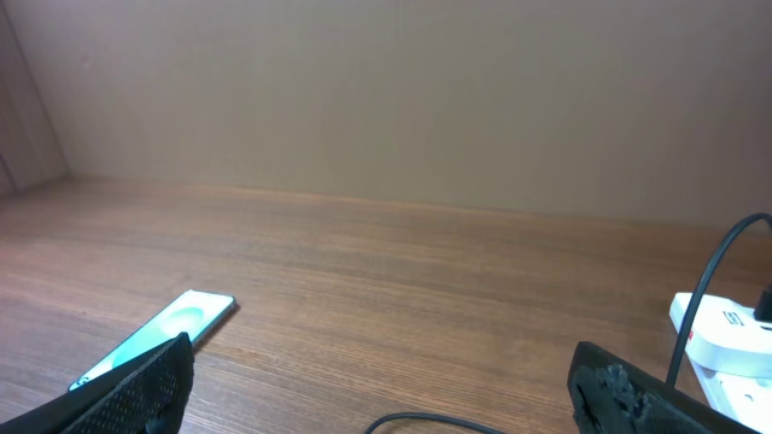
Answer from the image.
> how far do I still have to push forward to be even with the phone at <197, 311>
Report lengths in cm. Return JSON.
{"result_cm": 25}
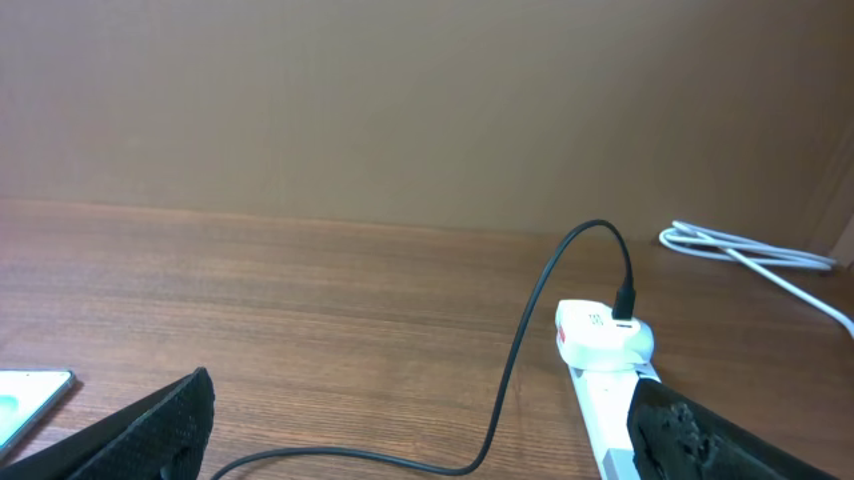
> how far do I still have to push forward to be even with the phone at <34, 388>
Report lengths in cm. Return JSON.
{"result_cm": 17}
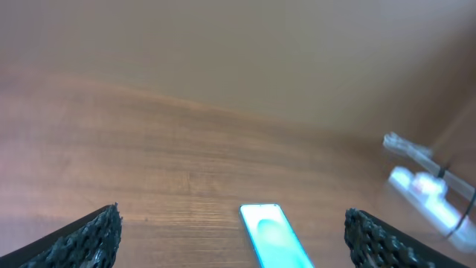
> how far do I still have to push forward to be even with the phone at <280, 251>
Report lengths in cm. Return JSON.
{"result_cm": 13}
